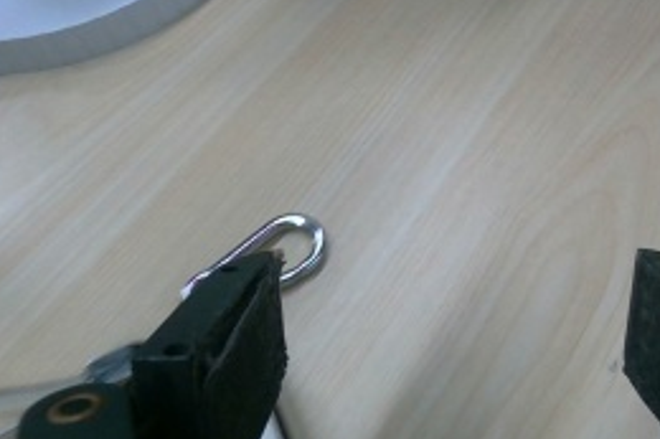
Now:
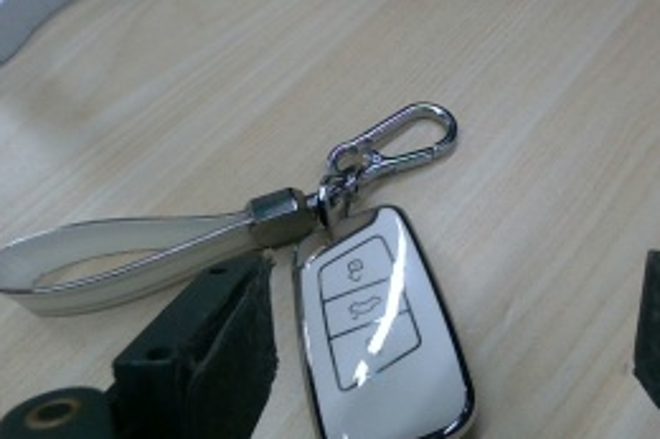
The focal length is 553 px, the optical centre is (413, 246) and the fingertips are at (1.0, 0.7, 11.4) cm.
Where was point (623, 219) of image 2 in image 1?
[502, 334]
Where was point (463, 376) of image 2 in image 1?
out of view
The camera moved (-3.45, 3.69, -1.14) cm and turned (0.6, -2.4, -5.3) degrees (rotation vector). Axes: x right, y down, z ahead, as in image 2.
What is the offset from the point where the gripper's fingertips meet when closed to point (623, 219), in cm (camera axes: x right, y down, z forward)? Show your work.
Match in image 1: (502, 334)
Lens distortion: small
With the camera's turn undone = (502, 334) rotated by (-0.6, 2.4, 5.3) degrees = (517, 350)
Shift in y = 350 − 219 = 131 px
Pixels from centre = 350 − 246 = 104 px
Depth = (focal length × move down − pixels from centre × move ahead) / shift = (553 × 3.69 − 104 × (-1.14)) / 131 = (2040.57 − (-118.56)) / 131 = 2159.13 / 131 = 16.5 cm
Right of the camera = (x − centre x) × depth / focal length = (623 − 413) × 16.5 / 553 = 6.3 cm
Down from the camera = (y − centre y) × depth / focal length = (219 − 246) × 16.5 / 553 = -0.8 cm
Offset = (right, down, depth) − fingertips = (6.3, -0.8, 16.5) − (1.0, 0.7, 11.4) = (5.3, -1.5, 5.1) cm
Would the fingertips close on that exact spot? no
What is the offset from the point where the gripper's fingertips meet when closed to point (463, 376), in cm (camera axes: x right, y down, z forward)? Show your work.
Match in image 1: out of view, so can't triangulate
Depth ≈ 13.3 cm
Right of the camera = (x − centre x) × depth / focal length = (463 − 413) × 13.3 / 553 = 1.2 cm
Down from the camera = (y − centre y) × depth / focal length = (376 − 246) × 13.3 / 553 = 3.1 cm
Offset = (right, down, depth) − fingertips = (1.2, 3.1, 13.3) − (1.0, 0.7, 11.4) = (0.2, 2.4, 1.9) cm
Would the fingertips close on that exact spot? no
